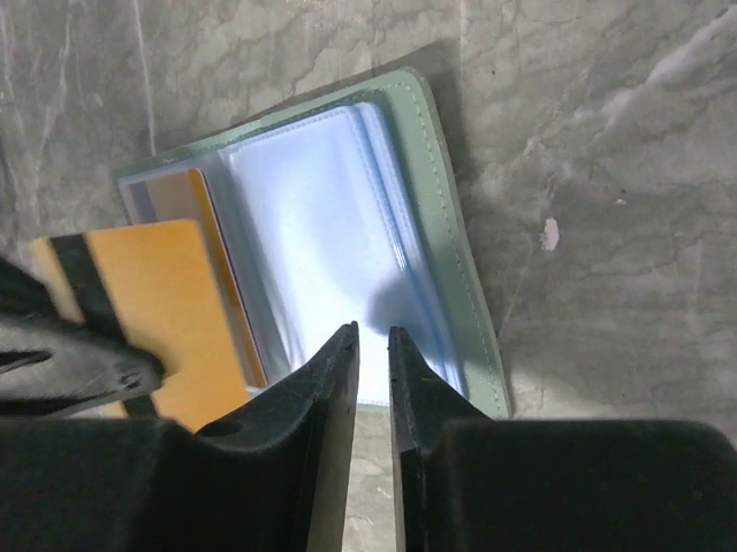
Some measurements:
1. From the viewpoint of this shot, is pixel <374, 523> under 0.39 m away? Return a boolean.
True
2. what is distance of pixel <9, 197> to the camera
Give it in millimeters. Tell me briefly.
The range from the camera to pixel <9, 197> is 291 mm.
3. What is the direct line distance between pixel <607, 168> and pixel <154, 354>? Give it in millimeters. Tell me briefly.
From pixel <607, 168> to pixel <154, 354> it is 154 mm.
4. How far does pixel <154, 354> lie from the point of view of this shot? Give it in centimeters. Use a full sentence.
The estimated depth of pixel <154, 354> from the camera is 17.8 cm.
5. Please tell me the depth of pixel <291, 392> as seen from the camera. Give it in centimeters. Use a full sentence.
From where the picture was taken, pixel <291, 392> is about 9.2 cm away.
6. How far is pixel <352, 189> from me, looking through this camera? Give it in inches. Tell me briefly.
In camera coordinates, pixel <352, 189> has a depth of 5.6 in.
